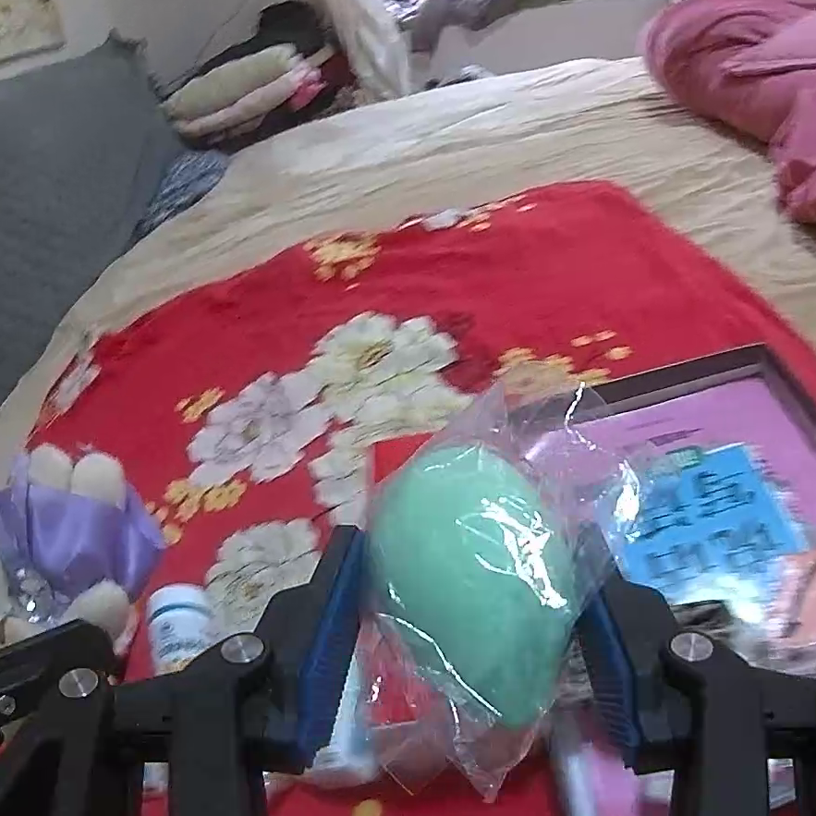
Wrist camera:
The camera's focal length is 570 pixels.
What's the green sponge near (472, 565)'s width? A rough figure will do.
34 mm
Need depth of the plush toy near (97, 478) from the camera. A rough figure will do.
143 mm
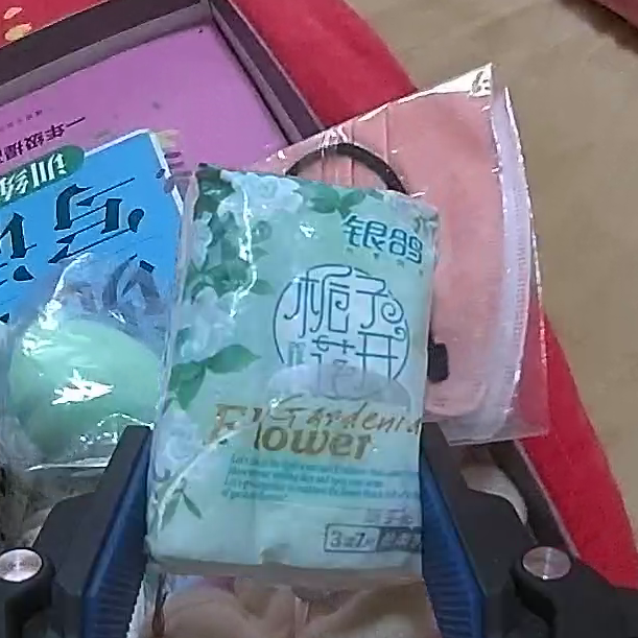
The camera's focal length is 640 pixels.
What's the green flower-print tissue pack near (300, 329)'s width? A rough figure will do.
43 mm
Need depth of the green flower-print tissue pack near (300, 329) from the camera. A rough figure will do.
106 mm
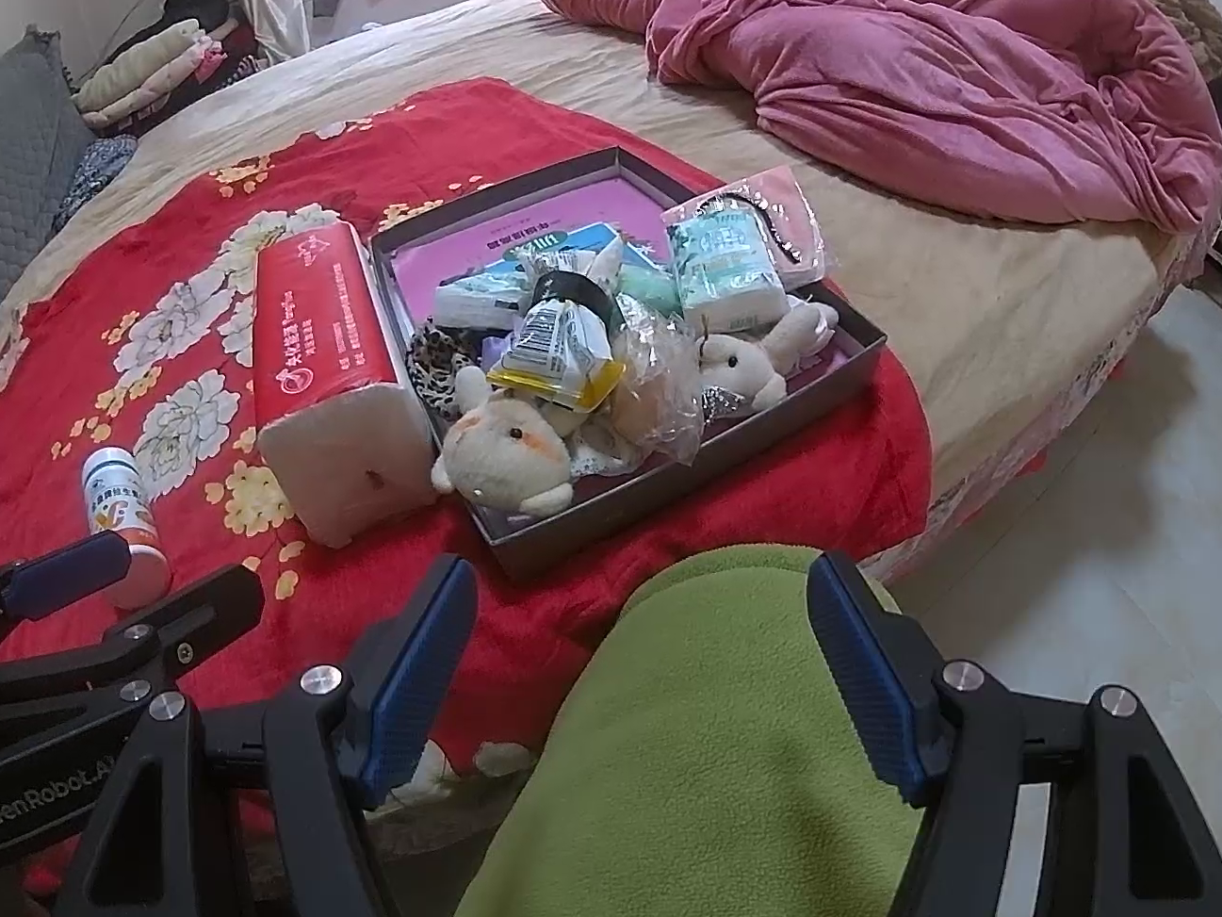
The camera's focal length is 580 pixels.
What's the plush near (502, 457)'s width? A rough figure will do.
52 mm
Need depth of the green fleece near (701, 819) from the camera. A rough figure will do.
127 mm
